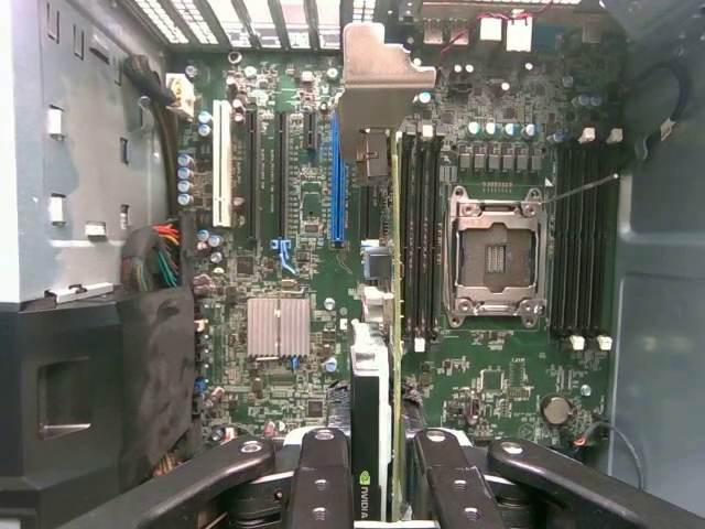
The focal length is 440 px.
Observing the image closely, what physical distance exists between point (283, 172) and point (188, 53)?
10.7cm

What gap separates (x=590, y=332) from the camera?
317mm

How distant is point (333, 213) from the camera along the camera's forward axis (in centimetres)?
31.1

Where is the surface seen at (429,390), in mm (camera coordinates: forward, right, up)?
(324, 58, -91)

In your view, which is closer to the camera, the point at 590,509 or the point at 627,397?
the point at 590,509

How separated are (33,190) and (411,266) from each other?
8.84 inches

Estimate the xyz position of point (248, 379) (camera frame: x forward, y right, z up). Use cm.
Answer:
(32.0, -7.6, -8.1)

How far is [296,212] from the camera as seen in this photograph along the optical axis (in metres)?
0.314

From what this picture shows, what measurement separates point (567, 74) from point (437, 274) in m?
0.174

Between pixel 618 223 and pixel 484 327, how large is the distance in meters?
0.126

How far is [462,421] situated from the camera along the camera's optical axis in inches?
12.83

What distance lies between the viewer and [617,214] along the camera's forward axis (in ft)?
1.048

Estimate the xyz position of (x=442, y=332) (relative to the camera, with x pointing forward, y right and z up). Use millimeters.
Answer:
(322, 67, -46)

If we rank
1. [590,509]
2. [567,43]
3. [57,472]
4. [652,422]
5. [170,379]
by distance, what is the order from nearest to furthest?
[590,509] → [57,472] → [170,379] → [652,422] → [567,43]

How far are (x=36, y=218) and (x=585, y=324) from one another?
34.1cm

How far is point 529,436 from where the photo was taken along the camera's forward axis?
1.078 ft

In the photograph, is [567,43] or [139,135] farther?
[567,43]

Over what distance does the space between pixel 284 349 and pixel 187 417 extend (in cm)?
7.8

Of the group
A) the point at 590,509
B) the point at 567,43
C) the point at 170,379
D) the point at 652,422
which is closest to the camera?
the point at 590,509

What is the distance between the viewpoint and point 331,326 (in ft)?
1.047

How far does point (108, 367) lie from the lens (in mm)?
197

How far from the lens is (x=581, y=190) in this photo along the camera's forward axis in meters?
0.315
